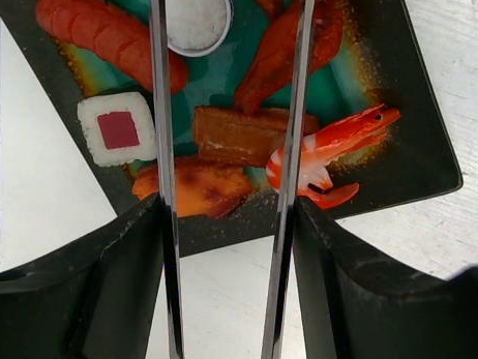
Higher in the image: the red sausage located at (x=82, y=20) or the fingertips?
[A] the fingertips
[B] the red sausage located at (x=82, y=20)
[B] the red sausage located at (x=82, y=20)
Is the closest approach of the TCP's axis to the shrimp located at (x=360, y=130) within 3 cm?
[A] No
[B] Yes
[A] No
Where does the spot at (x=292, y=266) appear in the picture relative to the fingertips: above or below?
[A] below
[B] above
[A] below
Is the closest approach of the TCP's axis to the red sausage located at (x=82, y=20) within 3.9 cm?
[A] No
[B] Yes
[A] No
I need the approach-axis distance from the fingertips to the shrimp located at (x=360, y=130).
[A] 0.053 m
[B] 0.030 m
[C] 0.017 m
[A] 0.053 m
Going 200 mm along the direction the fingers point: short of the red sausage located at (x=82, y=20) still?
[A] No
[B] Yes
[A] No
